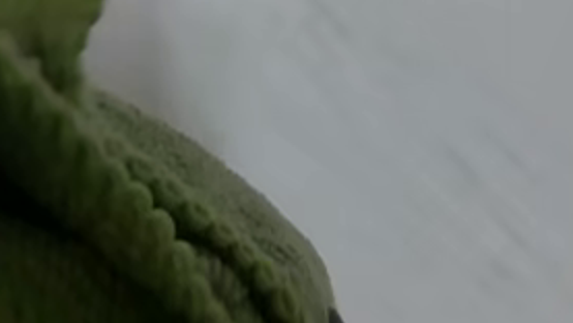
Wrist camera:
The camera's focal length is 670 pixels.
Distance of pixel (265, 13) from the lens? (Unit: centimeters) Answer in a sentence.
Pixel (265, 13) has a depth from the camera of 29.3 centimeters.
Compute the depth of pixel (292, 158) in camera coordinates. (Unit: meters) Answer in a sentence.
Along the camera's viewing axis, pixel (292, 158) is 0.337 meters out.
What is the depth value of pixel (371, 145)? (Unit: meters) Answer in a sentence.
Along the camera's viewing axis, pixel (371, 145) is 0.321 meters out.
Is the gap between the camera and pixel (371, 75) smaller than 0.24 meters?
No.
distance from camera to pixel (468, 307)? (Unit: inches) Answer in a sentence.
The estimated depth of pixel (468, 307) from the camera is 14.3 inches.
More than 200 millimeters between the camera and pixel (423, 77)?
Yes.
